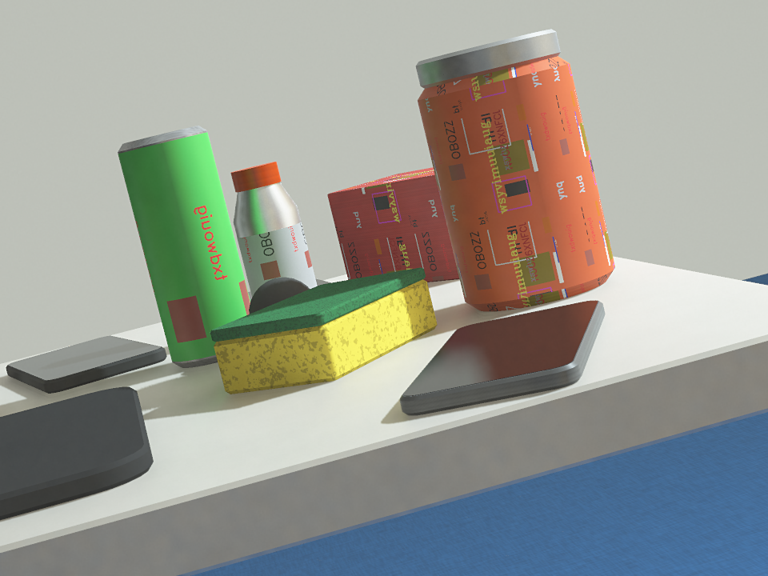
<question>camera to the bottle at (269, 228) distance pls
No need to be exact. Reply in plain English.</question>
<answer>The photo places the bottle at (269, 228) at a depth of 987 mm.</answer>
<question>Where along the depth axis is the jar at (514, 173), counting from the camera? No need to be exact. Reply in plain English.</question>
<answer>The jar at (514, 173) has a depth from the camera of 817 mm.</answer>
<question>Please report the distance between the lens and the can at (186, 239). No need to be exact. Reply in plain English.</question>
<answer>Looking through the camera, the can at (186, 239) is about 893 mm away.</answer>
